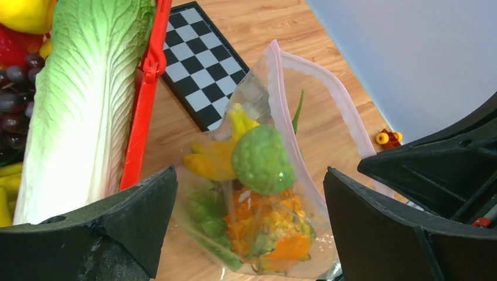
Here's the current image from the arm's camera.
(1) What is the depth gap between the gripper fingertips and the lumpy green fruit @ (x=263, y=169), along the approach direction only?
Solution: Estimated 2.1 in.
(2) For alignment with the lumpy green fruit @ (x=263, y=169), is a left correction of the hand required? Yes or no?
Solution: No
